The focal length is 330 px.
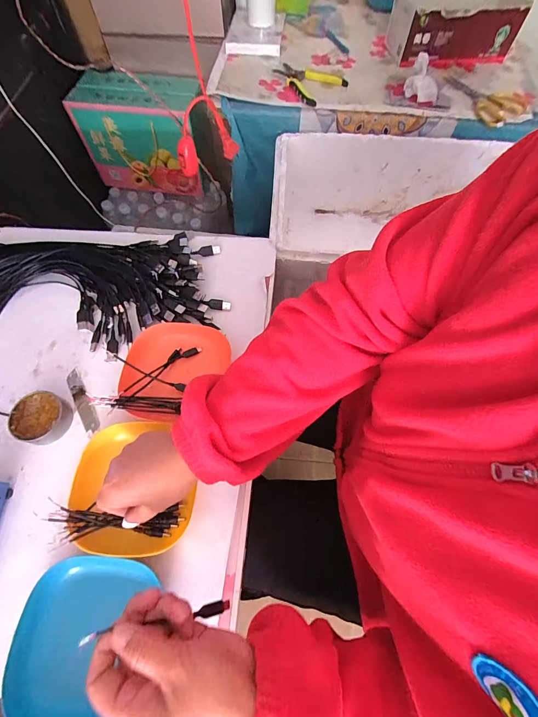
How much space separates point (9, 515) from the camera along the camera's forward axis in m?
0.381

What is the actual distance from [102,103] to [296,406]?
938 mm

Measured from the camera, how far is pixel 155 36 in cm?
75.6

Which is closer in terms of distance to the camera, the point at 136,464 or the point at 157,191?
the point at 136,464

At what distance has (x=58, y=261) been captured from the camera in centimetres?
50.4

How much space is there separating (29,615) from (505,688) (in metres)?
0.396

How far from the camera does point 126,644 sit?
0.234m

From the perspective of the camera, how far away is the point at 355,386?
14.06 inches

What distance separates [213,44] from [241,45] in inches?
2.90

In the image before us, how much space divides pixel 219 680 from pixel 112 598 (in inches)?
6.99

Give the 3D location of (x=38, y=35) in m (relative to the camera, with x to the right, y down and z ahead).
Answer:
(-0.496, -0.693, 0.700)

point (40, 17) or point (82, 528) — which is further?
point (40, 17)

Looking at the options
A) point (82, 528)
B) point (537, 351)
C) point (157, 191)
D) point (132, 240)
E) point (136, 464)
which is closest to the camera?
point (537, 351)

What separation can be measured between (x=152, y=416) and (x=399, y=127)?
2.472 ft

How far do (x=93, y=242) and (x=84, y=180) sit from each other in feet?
1.805

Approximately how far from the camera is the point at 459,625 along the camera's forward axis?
0.654ft

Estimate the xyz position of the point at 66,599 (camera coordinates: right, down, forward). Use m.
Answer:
(-0.208, 0.246, 0.333)

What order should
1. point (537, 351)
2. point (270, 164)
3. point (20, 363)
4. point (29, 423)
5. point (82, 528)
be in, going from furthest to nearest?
1. point (270, 164)
2. point (20, 363)
3. point (29, 423)
4. point (82, 528)
5. point (537, 351)

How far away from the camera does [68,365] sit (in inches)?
18.21

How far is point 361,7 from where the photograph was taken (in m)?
0.853

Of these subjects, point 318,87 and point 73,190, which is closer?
point 318,87

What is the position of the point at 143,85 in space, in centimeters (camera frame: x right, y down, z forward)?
(-29.7, -65.0, 77.4)

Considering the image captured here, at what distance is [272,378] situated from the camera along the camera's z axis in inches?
12.65
